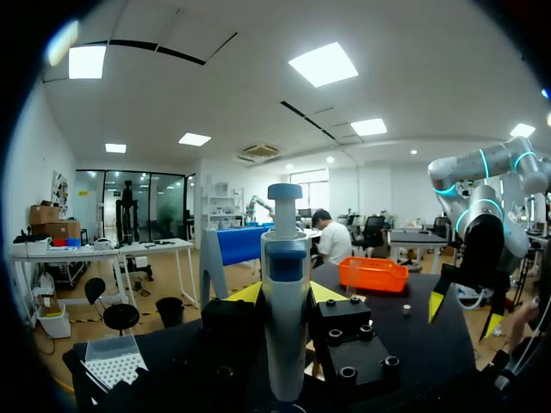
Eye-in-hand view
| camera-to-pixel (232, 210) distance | 5.26 m |
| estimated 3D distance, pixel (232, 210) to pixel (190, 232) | 1.87 m |
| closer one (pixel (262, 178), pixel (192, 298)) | pixel (192, 298) |
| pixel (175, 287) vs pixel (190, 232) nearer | pixel (175, 287) |
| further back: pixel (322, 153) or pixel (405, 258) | pixel (322, 153) |
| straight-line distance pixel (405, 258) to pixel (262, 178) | 5.06 m |
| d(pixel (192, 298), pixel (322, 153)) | 4.15 m |
